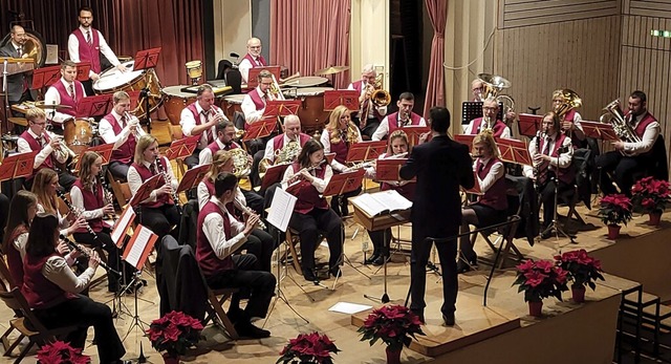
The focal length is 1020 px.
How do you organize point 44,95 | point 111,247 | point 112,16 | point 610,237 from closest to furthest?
point 111,247, point 610,237, point 44,95, point 112,16

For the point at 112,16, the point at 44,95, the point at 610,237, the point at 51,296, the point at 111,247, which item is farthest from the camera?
the point at 112,16

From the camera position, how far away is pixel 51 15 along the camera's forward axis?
13305 millimetres

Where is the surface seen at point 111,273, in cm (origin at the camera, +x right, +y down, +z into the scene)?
(-179, 73, 818)

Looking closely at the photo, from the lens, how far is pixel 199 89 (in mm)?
10219

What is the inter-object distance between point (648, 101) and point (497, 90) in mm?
2312

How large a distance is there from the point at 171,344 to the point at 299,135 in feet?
10.8

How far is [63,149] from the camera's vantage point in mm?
9203

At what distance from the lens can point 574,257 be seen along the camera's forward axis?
319 inches

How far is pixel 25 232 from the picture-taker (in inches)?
269

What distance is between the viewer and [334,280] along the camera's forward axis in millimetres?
8641

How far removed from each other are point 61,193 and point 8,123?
4.16 meters

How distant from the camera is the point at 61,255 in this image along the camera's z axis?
263 inches

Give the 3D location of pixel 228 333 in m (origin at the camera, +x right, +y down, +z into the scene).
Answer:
(-0.79, 1.10, 7.46)

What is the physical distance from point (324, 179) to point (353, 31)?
465 cm

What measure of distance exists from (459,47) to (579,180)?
2.97 metres

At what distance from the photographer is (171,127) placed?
39.1 feet

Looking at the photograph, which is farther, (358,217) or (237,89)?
(237,89)

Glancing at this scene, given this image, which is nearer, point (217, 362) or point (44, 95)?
point (217, 362)

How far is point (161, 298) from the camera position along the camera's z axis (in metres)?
7.11

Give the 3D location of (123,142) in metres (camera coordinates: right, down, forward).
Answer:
(-1.97, -0.37, 9.48)

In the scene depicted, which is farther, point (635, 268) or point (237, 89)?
point (237, 89)

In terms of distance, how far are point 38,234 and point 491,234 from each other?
14.9ft
